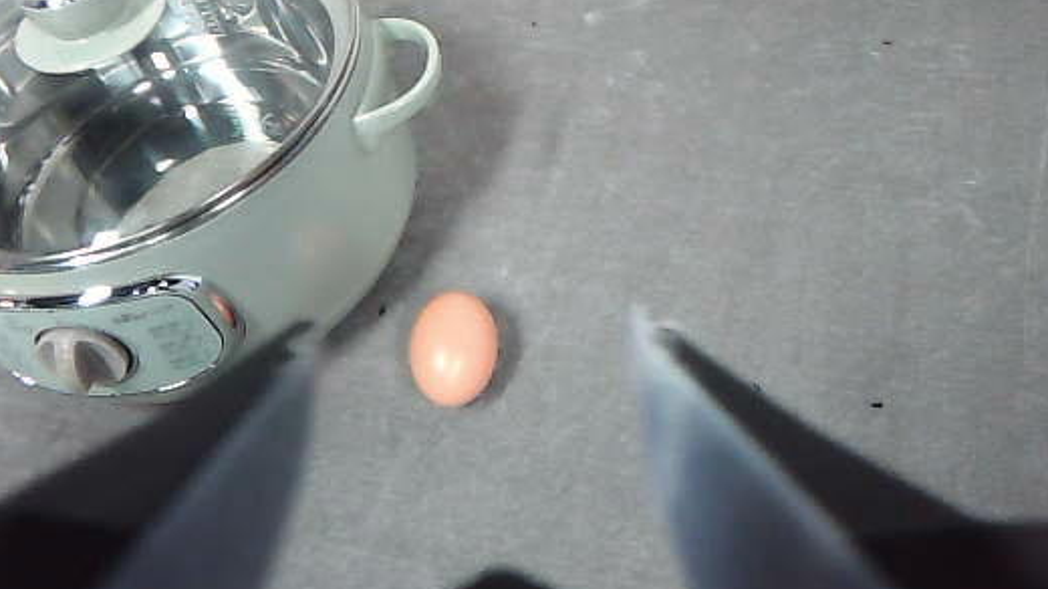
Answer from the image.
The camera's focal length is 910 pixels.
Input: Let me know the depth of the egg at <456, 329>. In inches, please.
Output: 16.9 in
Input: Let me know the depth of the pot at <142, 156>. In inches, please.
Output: 21.0 in
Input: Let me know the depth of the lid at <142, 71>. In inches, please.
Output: 20.1 in
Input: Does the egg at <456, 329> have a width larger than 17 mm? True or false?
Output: true
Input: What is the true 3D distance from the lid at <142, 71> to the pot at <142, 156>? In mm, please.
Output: 54 mm
